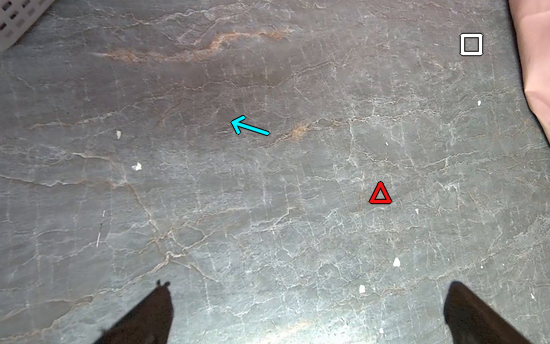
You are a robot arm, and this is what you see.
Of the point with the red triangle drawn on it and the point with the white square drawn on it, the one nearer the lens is the point with the red triangle drawn on it.
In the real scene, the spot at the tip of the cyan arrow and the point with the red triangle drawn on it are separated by 17.3 centimetres, point to point.
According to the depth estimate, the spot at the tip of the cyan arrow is 26.8 centimetres from the camera.
